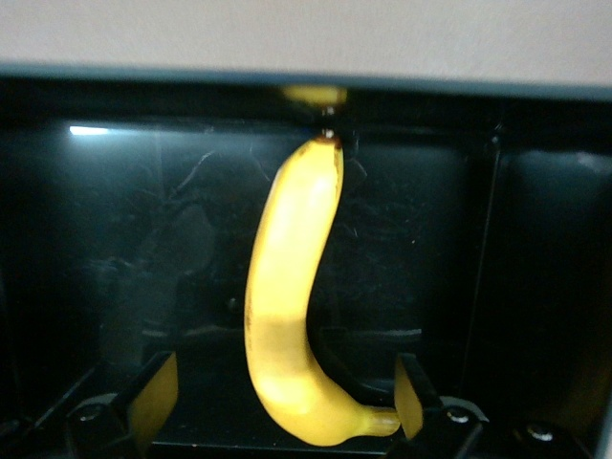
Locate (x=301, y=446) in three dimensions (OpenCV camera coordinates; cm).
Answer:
(-0.5, 14.7, 25.4)

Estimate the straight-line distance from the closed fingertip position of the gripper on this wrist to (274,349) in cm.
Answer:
3.1

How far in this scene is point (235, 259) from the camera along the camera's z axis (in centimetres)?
22.6

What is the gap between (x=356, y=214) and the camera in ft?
0.714

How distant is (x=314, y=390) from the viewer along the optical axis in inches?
8.15

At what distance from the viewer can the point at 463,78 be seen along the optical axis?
0.643 feet

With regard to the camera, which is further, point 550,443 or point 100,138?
point 100,138

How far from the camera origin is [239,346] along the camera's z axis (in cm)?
23.9

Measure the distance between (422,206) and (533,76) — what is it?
0.090m

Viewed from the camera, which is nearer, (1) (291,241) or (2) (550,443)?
(2) (550,443)

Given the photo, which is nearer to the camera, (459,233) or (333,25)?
(333,25)

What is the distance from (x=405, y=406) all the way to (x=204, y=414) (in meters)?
0.170

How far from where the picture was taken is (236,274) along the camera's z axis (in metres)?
0.228

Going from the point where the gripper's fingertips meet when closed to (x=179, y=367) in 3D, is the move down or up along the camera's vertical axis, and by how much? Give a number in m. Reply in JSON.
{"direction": "down", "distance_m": 0.026}

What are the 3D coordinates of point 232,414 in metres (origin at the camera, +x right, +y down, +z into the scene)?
(-0.052, 0.123, 0.251)

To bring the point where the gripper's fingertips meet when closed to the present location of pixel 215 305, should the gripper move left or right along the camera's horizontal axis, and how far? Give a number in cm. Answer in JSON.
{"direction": "left", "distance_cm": 4.8}

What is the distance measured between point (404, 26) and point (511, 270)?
0.470 feet

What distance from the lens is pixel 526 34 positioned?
7.65 inches

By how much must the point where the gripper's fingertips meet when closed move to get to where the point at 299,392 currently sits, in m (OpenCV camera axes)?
(0.005, 0.025, 0.039)

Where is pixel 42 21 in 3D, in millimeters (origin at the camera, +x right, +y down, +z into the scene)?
(-142, -113, 197)

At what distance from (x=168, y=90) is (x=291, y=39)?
9.5 cm

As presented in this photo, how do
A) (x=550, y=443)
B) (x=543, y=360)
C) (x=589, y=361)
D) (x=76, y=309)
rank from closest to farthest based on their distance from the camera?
(x=550, y=443) → (x=589, y=361) → (x=543, y=360) → (x=76, y=309)

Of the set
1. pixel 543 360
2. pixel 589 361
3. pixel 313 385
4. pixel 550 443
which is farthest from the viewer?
pixel 313 385

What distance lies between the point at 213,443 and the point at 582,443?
21.5cm

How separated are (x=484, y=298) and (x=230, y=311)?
156mm

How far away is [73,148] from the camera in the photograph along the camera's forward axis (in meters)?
0.212

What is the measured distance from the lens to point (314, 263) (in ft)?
0.616
